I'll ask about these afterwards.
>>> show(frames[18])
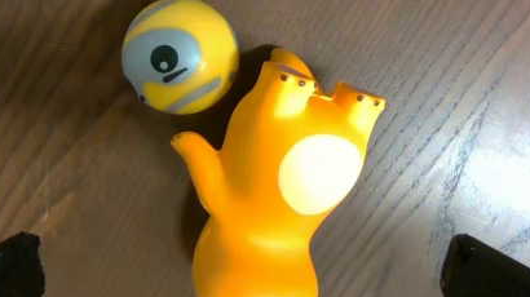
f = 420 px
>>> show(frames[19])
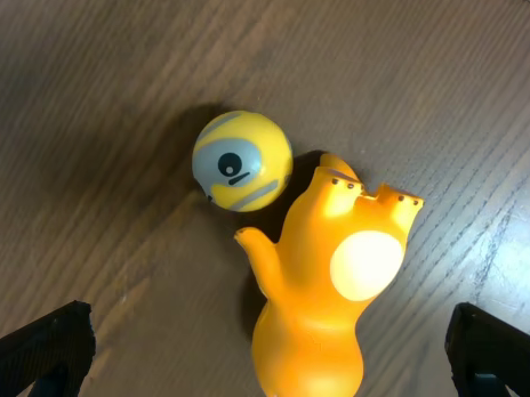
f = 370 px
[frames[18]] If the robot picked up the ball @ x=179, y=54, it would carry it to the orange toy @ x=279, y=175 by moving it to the right in the frame.
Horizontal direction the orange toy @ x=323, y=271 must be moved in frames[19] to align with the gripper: left.
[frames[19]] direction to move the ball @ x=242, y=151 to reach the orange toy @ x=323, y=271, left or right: right
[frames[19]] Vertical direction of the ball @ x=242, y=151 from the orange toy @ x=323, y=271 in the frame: up
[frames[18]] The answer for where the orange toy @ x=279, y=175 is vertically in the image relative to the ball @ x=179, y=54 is down.
